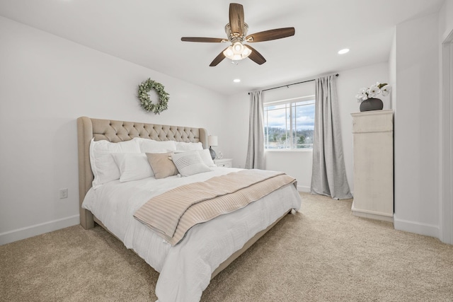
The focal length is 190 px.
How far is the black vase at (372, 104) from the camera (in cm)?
262.9
